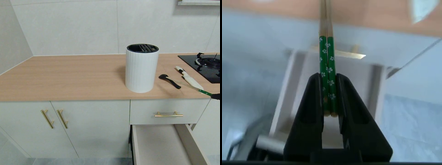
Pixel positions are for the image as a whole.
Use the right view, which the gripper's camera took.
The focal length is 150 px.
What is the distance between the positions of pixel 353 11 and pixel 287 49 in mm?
289

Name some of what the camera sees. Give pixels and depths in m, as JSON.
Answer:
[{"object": "chopsticks", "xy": [326, 50], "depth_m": 0.158}]

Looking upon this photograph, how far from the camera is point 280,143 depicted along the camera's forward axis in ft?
1.515

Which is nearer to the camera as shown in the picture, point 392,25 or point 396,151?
point 392,25

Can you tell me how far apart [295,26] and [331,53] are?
25.6cm

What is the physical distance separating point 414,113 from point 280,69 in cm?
88.3

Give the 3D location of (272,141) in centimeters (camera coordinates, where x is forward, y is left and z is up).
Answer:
(46.4, 19.0, -18.9)

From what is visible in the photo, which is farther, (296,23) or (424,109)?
(424,109)

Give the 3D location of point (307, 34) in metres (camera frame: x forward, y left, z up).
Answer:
(0.398, 0.065, 0.129)

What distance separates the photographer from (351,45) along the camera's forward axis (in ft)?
1.390

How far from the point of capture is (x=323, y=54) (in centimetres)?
15.4

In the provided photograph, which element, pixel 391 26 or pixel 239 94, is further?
pixel 239 94

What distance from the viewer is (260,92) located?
1.054 m

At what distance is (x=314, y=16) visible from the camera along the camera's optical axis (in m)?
0.321

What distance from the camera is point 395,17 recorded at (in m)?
0.325

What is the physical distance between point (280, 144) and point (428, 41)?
487 millimetres

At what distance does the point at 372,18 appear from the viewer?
12.75 inches

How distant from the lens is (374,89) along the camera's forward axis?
57.5 centimetres
